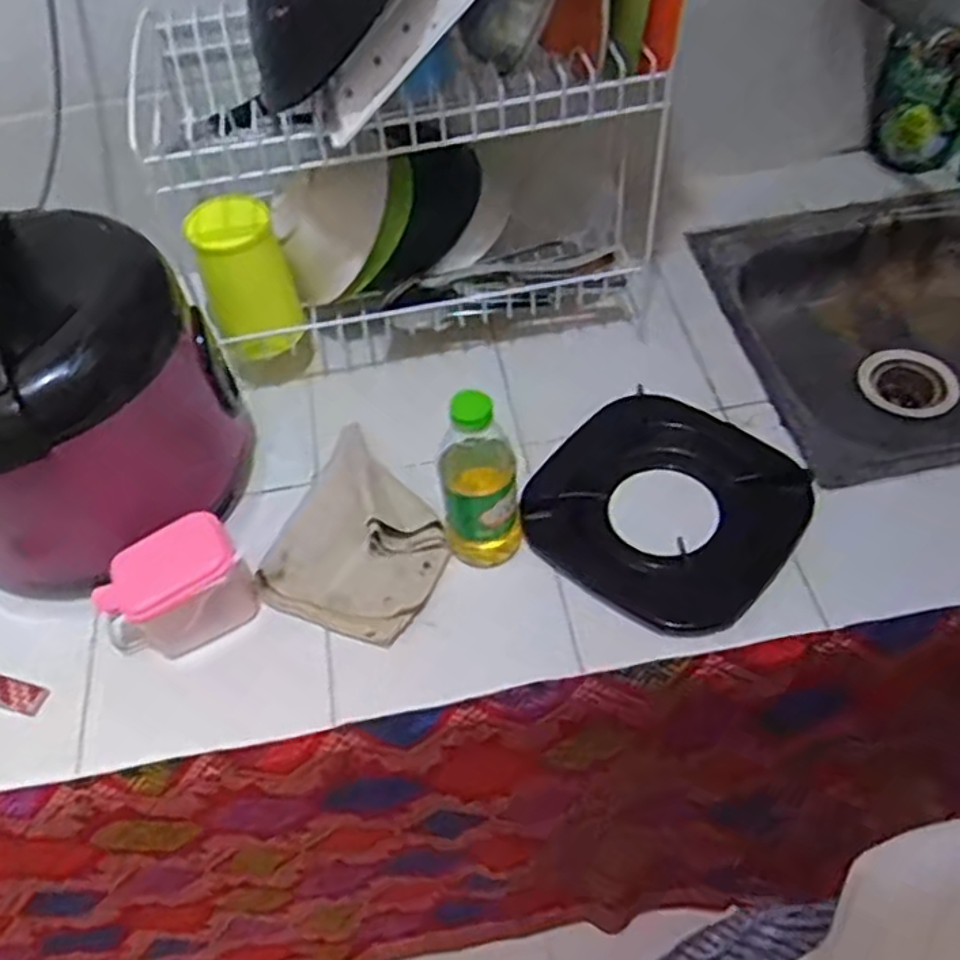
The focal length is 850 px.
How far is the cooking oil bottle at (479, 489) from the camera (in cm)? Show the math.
Edge pixels: (466, 389), (487, 568)
True size ≈ 14.4 cm
Size in pixels = √((487 − 466)² + (568 − 389)²) = 180 px
Depth = focal length × true size ÷ size in pixels = 850 × 14.4 ÷ 180 = 68.0 cm
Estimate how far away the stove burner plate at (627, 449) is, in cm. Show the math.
Edge pixels: (561, 445), (773, 578)
True size ≈ 21.7 cm
Size in pixels = √((773 − 561)² + (578 − 445)²) = 250 px
Depth = focal length × true size ÷ size in pixels = 850 × 21.7 ÷ 250 = 73.8 cm
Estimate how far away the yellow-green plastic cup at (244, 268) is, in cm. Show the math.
Edge pixels: (218, 196), (273, 359)
True size ≈ 16.4 cm
Size in pixels = √((273 − 218)² + (359 − 196)²) = 172 px
Depth = focal length × true size ÷ size in pixels = 850 × 16.4 ÷ 172 = 81.0 cm
